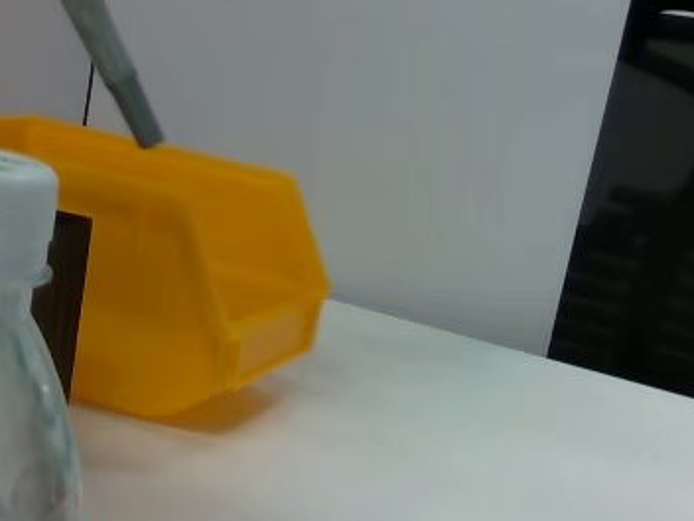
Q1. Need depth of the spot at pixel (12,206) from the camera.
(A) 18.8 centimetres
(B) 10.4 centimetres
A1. (A)

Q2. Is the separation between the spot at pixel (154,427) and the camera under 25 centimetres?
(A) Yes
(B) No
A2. (B)

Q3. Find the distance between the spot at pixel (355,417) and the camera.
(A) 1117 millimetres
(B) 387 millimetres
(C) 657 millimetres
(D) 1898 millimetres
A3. (C)

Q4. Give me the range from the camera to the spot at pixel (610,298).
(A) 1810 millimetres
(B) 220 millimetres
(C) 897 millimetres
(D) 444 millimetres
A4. (A)

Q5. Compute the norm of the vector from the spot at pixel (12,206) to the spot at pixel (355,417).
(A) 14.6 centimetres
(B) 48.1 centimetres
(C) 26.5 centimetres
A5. (B)

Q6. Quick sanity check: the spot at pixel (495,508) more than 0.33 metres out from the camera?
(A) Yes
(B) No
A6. (A)

